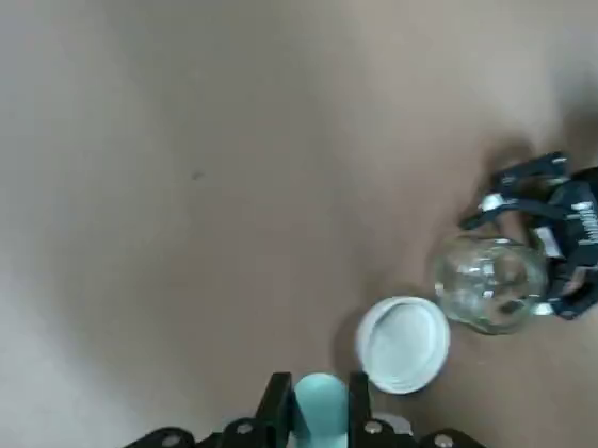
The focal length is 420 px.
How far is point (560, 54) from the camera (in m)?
0.415
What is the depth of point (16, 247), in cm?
25.8
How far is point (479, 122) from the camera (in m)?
0.387
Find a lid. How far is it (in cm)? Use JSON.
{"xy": [403, 332], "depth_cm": 35.8}
